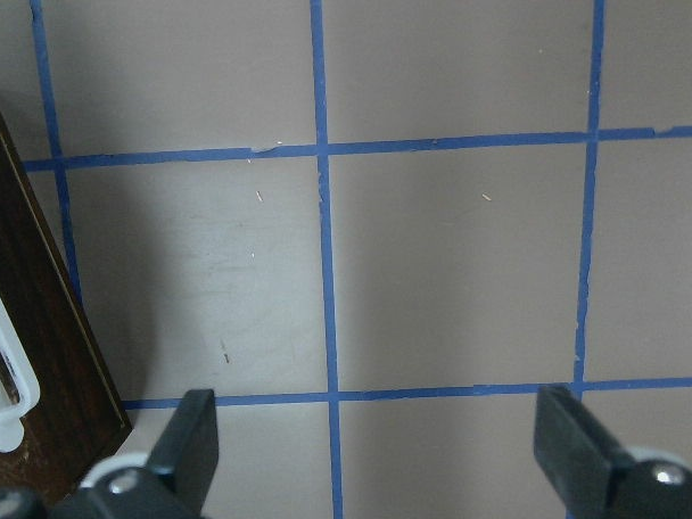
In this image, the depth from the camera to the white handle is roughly 34.8 centimeters.
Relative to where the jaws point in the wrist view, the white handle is 9.4 centimeters down.
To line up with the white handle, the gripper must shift left.
